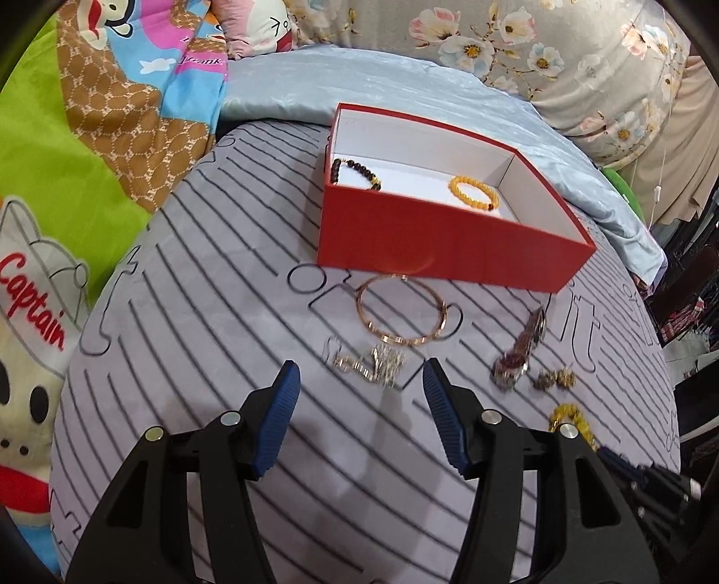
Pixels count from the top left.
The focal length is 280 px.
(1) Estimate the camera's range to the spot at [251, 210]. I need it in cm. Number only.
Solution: 20.8
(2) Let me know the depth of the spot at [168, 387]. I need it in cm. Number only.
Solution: 11.8
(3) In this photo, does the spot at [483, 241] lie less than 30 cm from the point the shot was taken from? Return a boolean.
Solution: True
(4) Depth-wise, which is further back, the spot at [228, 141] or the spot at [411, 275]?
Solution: spot at [228, 141]
